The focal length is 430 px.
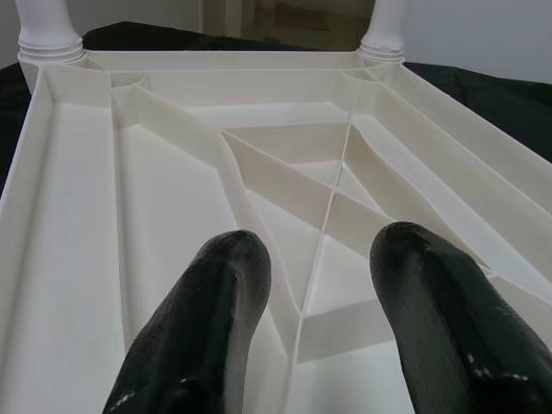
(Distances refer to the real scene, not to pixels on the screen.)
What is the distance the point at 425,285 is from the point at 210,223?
15.4 cm

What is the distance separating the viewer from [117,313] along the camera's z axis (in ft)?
0.548

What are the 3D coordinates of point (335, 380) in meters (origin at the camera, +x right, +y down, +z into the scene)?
(0.021, 0.062, 0.149)

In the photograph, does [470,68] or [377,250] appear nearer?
[377,250]

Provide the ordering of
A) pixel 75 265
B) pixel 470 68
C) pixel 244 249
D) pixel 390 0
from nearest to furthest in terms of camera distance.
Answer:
pixel 244 249
pixel 75 265
pixel 390 0
pixel 470 68

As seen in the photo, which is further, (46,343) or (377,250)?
(46,343)

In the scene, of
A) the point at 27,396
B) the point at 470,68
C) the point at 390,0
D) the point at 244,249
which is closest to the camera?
the point at 244,249

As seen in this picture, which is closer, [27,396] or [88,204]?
[27,396]

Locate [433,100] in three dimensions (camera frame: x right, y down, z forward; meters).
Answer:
(0.130, -0.087, 0.347)

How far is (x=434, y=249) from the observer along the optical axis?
0.258ft

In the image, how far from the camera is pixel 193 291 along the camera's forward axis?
70mm

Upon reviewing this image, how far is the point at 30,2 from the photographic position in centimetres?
27.8

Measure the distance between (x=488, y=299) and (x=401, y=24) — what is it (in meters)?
0.375

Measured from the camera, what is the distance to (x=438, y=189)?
0.916 feet

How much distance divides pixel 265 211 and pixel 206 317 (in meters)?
0.167

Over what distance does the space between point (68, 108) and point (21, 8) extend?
6.8 centimetres

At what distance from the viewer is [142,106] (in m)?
0.291

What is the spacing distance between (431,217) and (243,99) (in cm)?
17.9

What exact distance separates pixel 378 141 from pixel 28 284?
25.7 centimetres

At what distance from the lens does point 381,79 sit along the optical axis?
1.309 feet

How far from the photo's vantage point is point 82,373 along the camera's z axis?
148 millimetres

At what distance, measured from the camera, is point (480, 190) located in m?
0.262

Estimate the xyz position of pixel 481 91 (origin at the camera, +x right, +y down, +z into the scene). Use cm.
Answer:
(23.2, -13.1, 47.4)
